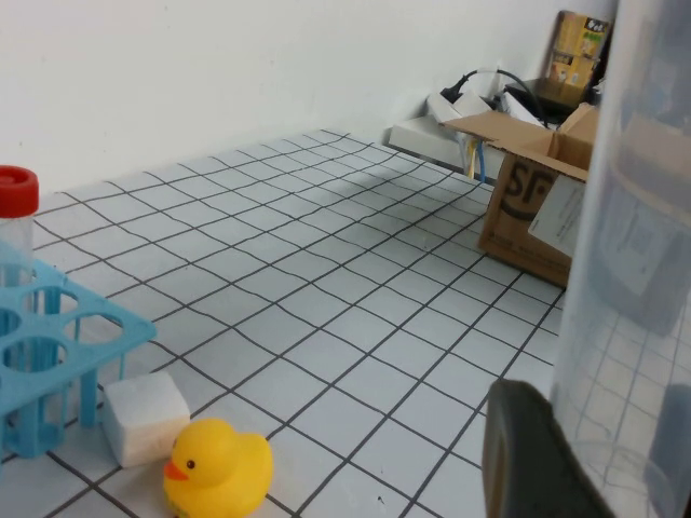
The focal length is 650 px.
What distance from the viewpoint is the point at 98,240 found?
0.502 meters

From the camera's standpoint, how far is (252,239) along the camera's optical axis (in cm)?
56.3

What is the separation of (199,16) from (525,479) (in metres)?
0.631

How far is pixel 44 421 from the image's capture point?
1.016 ft

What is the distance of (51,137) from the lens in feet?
1.763

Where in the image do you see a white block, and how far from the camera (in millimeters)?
(145, 417), 303 millimeters

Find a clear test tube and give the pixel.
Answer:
(636, 270)

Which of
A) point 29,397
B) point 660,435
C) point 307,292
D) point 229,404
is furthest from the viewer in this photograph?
point 307,292

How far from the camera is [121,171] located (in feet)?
2.044

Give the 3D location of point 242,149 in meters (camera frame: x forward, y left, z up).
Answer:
(0.780, 0.125, 0.137)

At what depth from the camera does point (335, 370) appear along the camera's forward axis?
41.3 cm

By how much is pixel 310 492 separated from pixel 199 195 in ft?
1.223

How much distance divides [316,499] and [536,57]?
1.875 meters

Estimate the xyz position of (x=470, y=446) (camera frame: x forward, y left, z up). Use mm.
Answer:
(375, -70, -104)

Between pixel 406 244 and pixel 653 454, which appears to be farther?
pixel 406 244

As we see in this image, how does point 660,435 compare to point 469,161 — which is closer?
point 660,435

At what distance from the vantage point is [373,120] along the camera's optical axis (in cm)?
108.1

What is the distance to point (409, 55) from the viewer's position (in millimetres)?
1111

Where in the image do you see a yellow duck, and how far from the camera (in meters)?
(218, 465), 0.278 meters

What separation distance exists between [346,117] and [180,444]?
2.538ft
